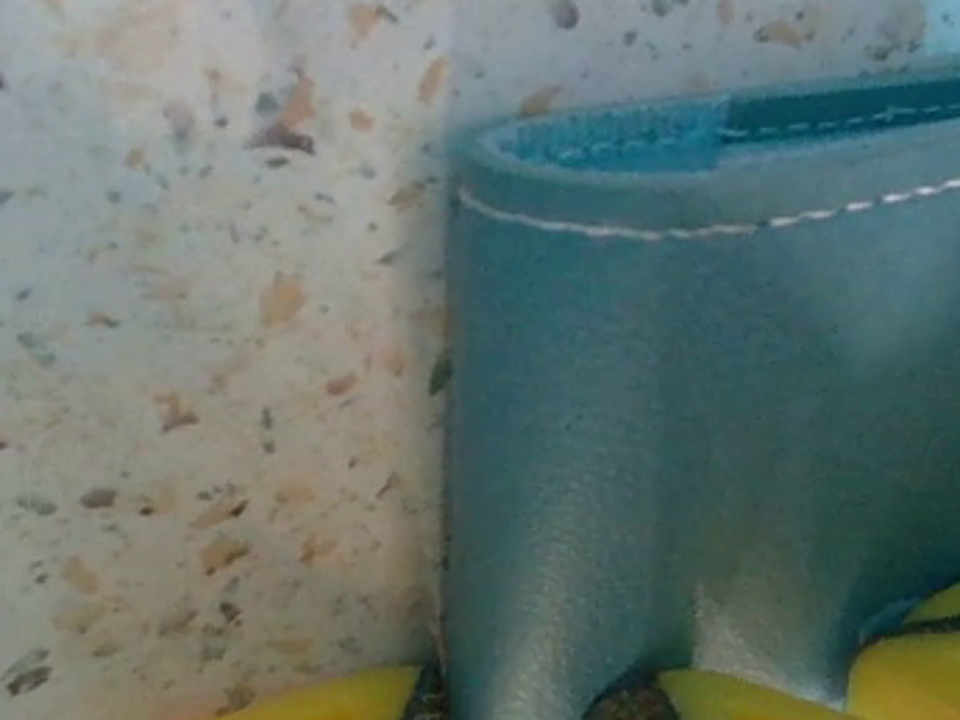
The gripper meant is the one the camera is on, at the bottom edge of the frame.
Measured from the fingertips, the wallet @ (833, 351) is 1.6 inches away.
